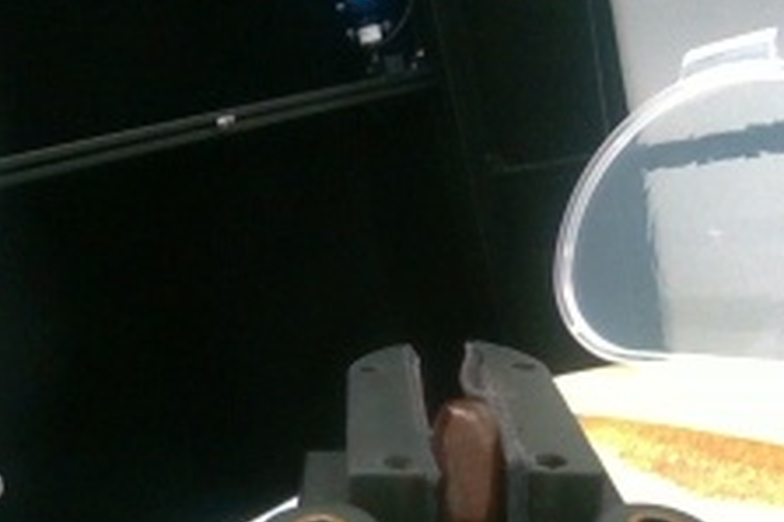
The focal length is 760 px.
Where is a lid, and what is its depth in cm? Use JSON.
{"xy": [754, 225], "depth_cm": 31.4}
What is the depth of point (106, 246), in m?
1.229
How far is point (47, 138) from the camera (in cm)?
116.1
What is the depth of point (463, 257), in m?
1.690
